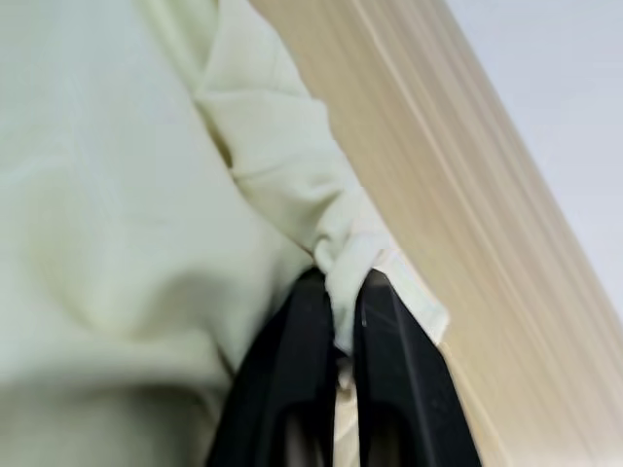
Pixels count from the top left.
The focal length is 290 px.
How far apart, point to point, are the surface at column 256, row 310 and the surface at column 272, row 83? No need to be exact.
around 3 inches

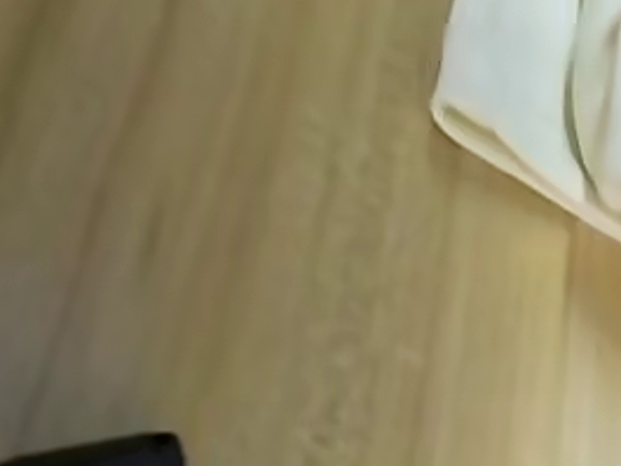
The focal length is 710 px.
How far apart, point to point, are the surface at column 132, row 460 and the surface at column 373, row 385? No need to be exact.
around 2 inches

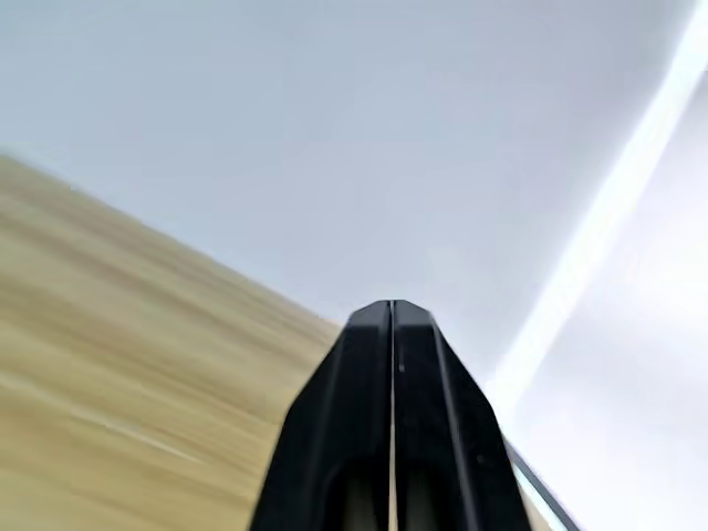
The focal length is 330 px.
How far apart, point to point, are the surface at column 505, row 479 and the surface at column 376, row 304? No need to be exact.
around 2 inches

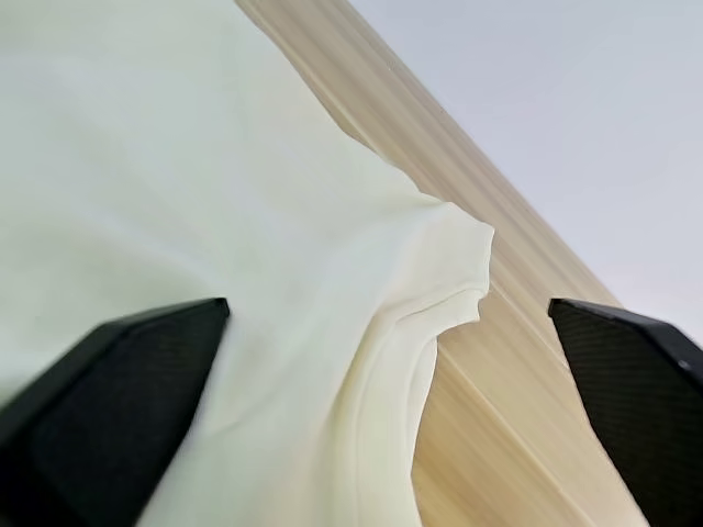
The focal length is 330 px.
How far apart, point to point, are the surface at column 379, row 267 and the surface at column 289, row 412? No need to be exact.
around 4 inches

